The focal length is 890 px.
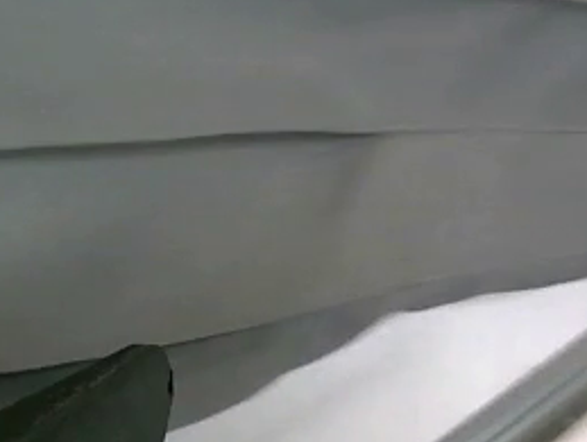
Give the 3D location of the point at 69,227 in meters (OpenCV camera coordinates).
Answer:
(-0.058, 0.002, 0.246)

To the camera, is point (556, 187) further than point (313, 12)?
Yes

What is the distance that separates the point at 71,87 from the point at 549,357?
0.638 feet

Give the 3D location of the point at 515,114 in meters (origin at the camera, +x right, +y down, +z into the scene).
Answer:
(0.076, -0.037, 0.300)

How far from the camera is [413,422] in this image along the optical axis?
0.30 m

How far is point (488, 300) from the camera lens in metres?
0.31

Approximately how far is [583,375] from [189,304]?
0.547ft

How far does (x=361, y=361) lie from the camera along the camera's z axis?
11.44 inches

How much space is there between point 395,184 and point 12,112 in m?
0.11

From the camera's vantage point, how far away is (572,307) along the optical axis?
327mm

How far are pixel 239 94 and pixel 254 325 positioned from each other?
68 millimetres

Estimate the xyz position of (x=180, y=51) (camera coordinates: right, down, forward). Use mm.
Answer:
(-29, -46, 251)

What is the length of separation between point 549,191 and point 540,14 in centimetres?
6.2

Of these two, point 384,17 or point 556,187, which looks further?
point 556,187

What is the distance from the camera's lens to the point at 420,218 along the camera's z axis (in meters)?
0.29

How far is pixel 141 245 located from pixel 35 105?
46 mm

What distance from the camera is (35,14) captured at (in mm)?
235

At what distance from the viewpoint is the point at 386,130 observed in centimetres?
28.1

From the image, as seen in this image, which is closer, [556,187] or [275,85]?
[275,85]

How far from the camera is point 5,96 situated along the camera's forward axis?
0.772ft

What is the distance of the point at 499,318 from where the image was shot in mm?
313
